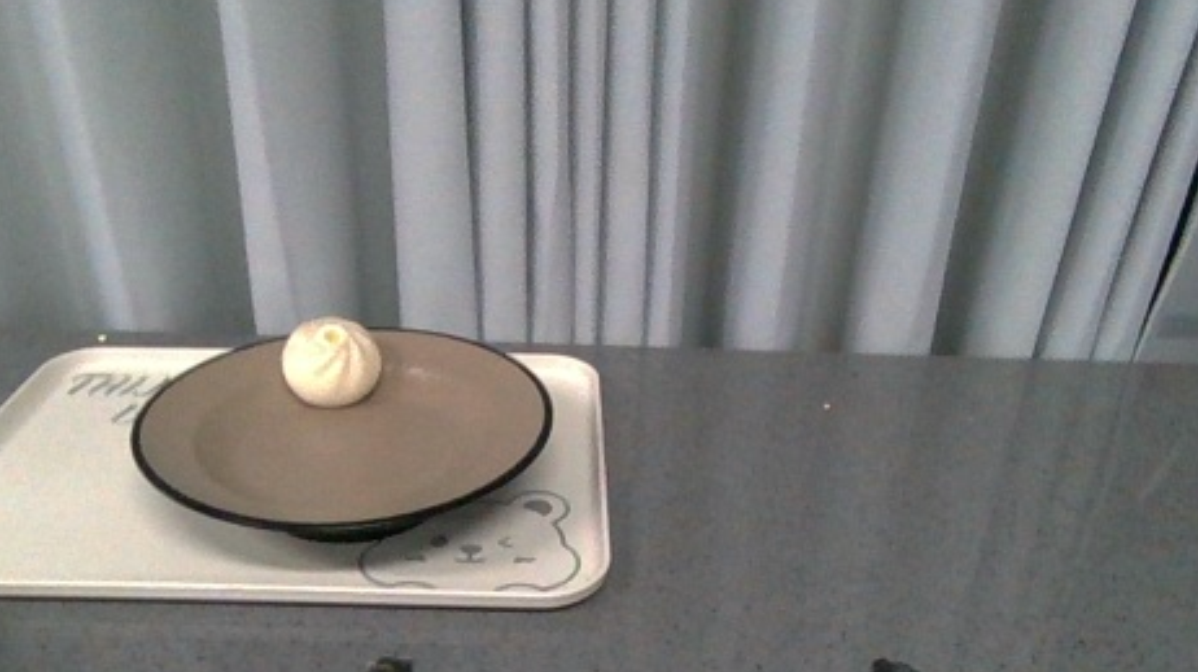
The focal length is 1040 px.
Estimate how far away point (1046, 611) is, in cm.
49.3
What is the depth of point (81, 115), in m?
0.67
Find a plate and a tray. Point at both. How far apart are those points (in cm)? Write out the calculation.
Plate: at (452, 421), depth: about 60.2 cm
Tray: at (45, 509), depth: about 56.3 cm
Gap across the image: about 22.6 cm
Depth gap = 60.2 - 56.3 = 3.9 cm
Distance = sqrt(gap across the image^2 + depth gap^2) = sqrt(22.6^2 + 3.9^2) = 22.9 cm
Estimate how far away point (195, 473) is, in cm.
52.2
